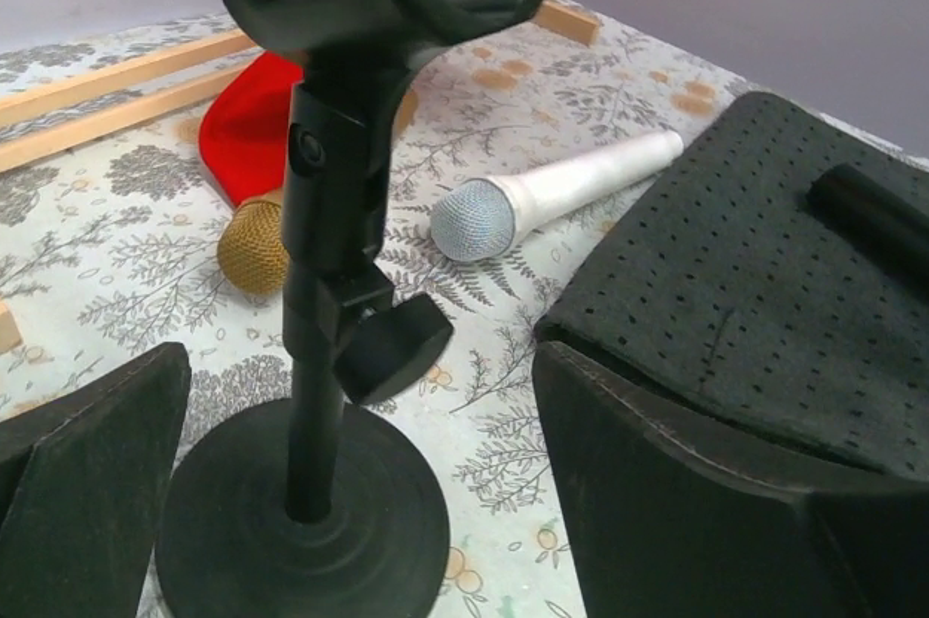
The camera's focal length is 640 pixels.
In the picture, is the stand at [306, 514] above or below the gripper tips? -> below
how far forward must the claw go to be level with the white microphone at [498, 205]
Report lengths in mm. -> 170 mm
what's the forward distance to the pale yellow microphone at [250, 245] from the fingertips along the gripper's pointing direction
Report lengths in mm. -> 127 mm
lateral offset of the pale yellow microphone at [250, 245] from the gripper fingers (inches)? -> 2.3 in to the left
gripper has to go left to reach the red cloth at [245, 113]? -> yes
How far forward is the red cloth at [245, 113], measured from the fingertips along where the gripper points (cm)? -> 26.3 cm
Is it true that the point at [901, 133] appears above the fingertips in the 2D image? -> yes
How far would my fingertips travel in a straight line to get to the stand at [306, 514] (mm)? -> 109 mm
